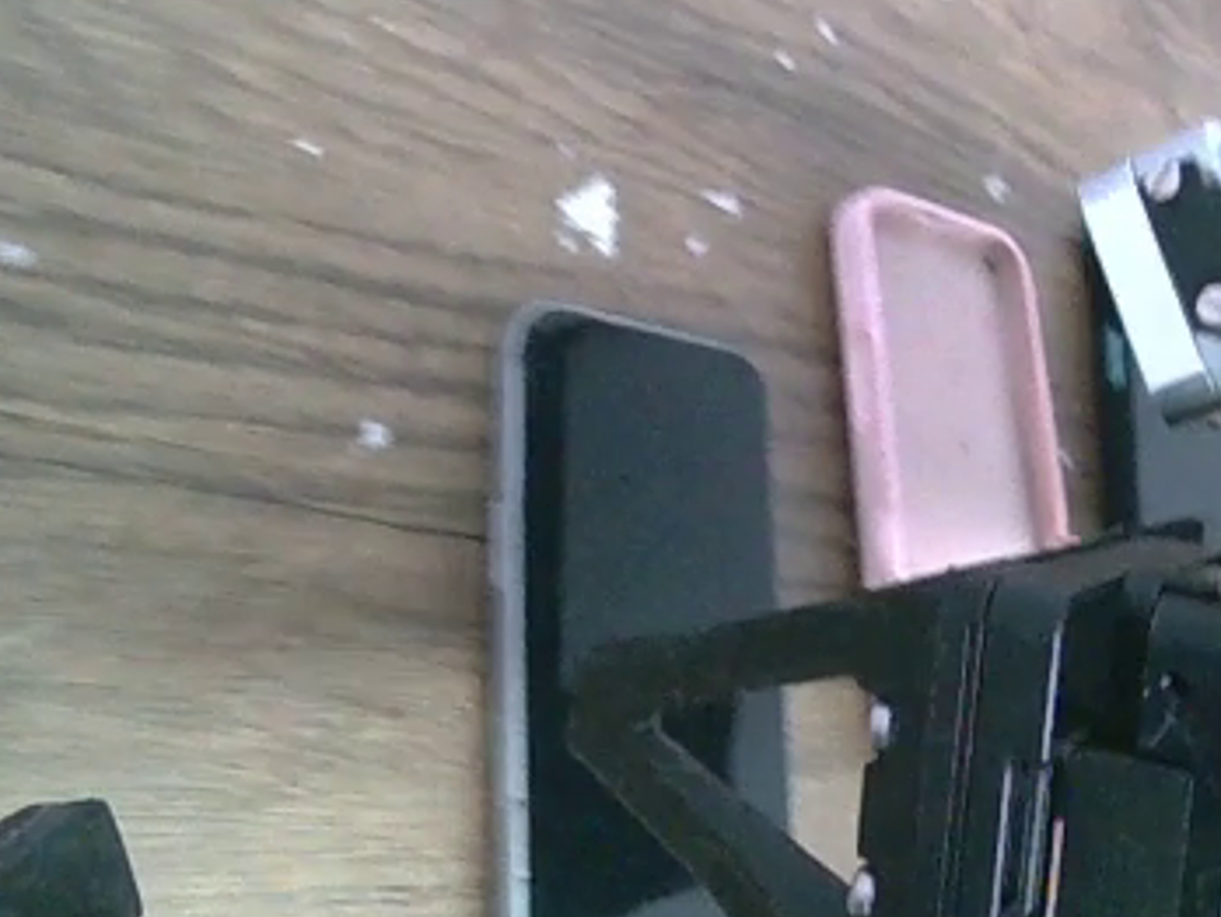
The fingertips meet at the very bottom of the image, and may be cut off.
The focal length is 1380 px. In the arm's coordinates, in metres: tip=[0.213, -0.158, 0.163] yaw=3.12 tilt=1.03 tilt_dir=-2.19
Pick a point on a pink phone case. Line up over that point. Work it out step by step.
Pink phone case: at (949, 418)
Spot straight below the gripper: (57, 885)
Offset right in the picture ≈ 0.212 m
Offset up in the picture ≈ 0.121 m
Picture right, in the arm's axes = (cos(yaw), sin(yaw)) = (cos(3.12), sin(3.12)) = (-1.000, 0.022)
Picture up, in the arm's axes = (-sin(yaw), cos(yaw)) = (-0.022, -1.000)
Move = offset right · picture right + offset up · picture up = 0.212 · (-1.000, 0.022) + 0.121 · (-0.022, -1.000) = (-0.215, -0.116) m
Target = tip + move = (0.213, -0.158) + (-0.215, -0.116) = (-0.002, -0.274) m
Distance to move = √((-0.215)² + (-0.116)²) = 0.244 m
Already lined up (within 0.02 m)? 0.244 ≥ 0.02, so no
